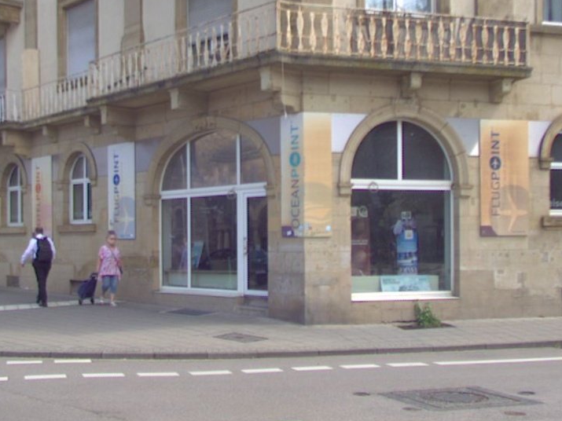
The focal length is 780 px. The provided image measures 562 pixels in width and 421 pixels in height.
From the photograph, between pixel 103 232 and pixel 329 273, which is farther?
pixel 103 232

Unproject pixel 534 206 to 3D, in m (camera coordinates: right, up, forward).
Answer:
(4.95, 0.05, 16.08)

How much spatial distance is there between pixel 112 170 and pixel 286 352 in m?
8.01

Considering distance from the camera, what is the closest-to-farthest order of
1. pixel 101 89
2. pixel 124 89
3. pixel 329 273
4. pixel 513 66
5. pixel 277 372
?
pixel 277 372 → pixel 329 273 → pixel 513 66 → pixel 124 89 → pixel 101 89

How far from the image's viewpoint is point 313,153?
14.4m

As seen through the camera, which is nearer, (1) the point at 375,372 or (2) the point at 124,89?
(1) the point at 375,372

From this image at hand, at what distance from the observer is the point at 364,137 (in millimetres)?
14793

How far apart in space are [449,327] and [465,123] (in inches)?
150

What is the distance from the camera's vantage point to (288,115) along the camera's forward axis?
14286 millimetres

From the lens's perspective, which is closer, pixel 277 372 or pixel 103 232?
pixel 277 372

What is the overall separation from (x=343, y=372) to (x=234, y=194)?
5859 millimetres

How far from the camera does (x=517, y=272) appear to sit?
15852 millimetres

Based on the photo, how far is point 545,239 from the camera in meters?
16.2

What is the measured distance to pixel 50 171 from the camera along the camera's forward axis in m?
20.6

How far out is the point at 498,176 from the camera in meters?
15.8

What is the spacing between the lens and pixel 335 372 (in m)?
11.0

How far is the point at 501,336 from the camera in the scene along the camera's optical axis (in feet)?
47.8

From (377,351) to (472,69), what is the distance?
5.60m

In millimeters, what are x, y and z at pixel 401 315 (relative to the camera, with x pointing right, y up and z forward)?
(2218, -1905, 14890)

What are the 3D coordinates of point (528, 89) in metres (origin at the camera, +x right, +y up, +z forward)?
(4.83, 2.32, 16.14)

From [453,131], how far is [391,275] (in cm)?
416

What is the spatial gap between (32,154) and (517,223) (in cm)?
1285

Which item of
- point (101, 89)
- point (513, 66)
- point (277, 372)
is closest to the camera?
point (277, 372)
